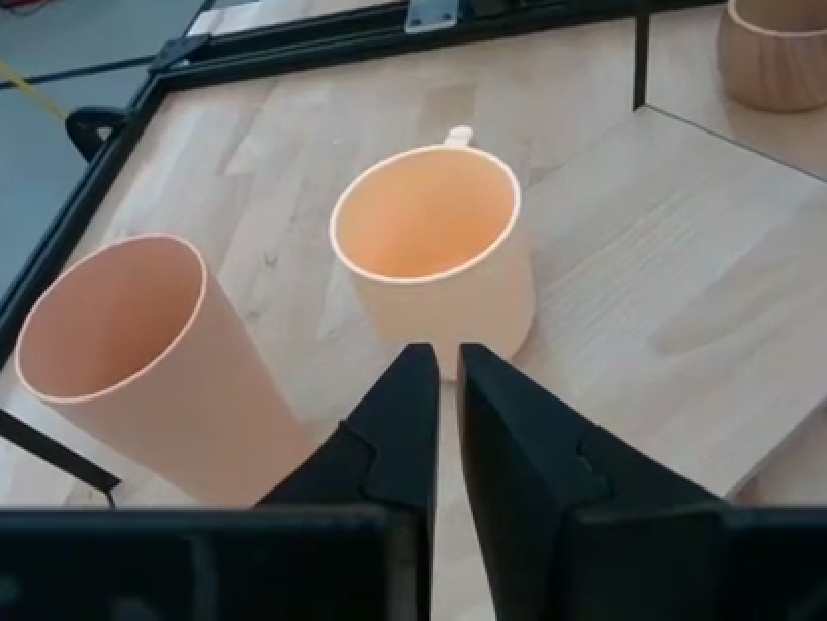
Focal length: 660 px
1. What is the forward (approach-axis) distance from the jaw tips to the tan mug located at <425, 225> in centimeters? Round it.
23 cm.
2. Does the direction the gripper faces take it within 2 cm of the tan mug located at <425, 225>?
No.
